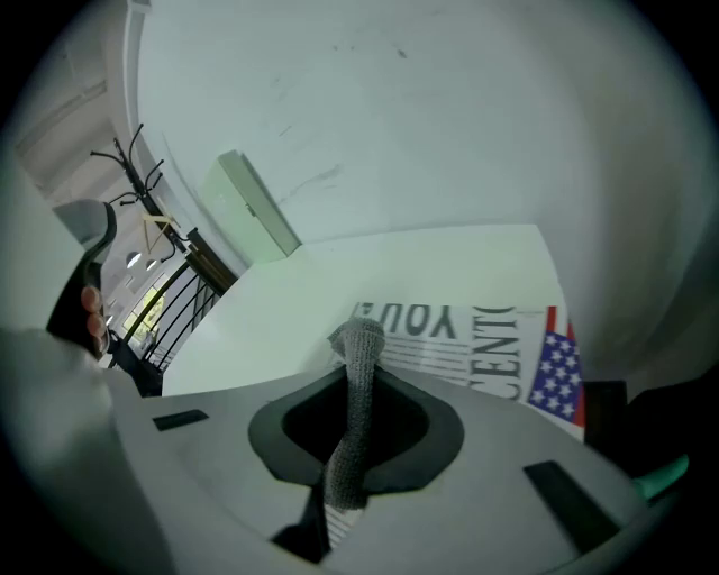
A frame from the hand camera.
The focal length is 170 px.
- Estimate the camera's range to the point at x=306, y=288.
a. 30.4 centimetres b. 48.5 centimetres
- a
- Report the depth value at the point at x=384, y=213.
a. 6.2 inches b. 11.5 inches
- b
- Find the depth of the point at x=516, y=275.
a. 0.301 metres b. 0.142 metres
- b
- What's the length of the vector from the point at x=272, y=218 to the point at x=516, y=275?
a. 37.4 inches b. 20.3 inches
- b
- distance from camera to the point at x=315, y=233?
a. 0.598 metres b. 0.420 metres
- b
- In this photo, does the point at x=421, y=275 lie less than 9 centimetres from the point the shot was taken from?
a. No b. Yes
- a
